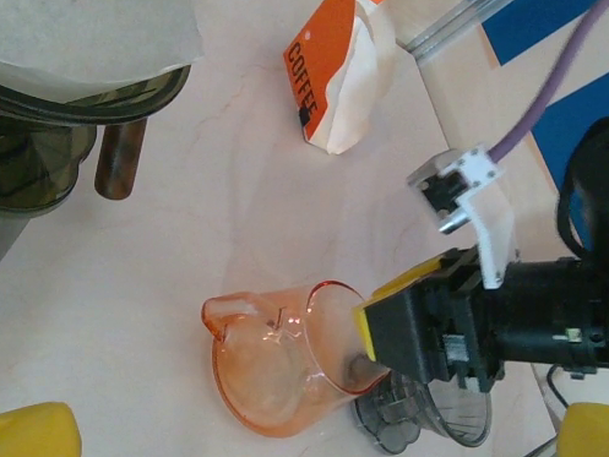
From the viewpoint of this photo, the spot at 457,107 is 91.9 cm away.
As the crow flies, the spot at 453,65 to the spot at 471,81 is 5.4 cm.
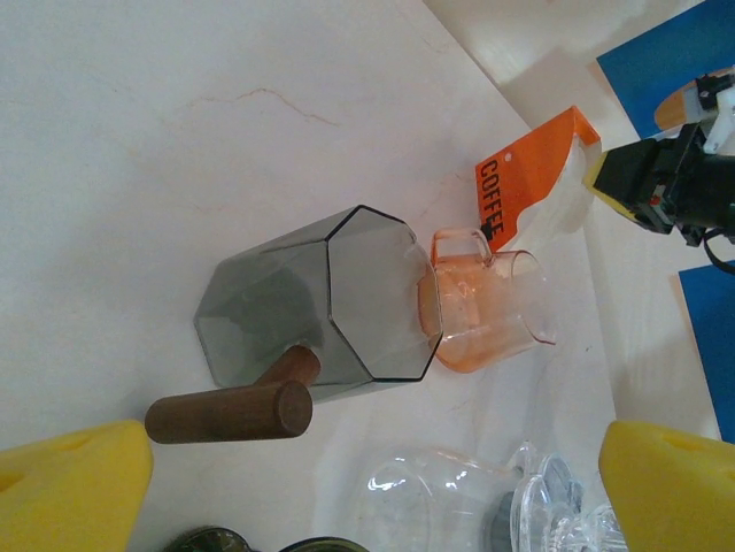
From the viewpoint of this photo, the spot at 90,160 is 21.2 cm away.
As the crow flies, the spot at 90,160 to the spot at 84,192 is 1.7 cm.
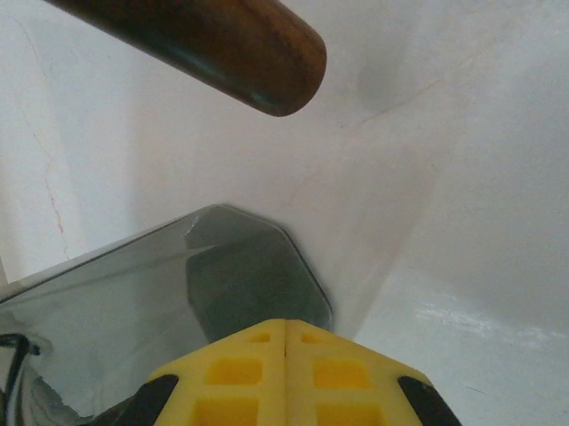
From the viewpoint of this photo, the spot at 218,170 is 15.1 cm away.
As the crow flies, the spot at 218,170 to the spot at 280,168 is 3.4 cm.
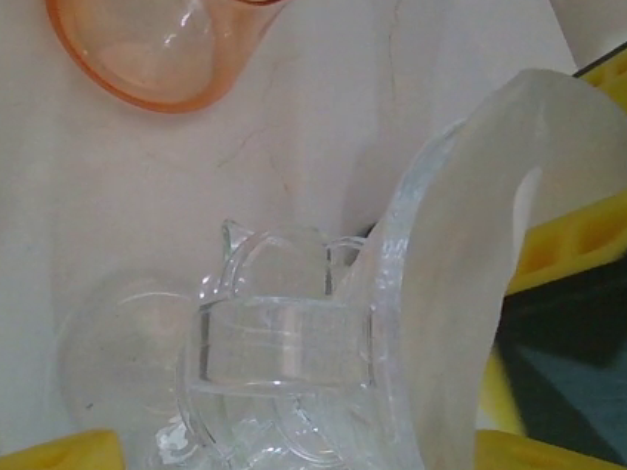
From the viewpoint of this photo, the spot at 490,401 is 11.2 cm away.
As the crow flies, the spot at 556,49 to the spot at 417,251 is 59.5 cm.
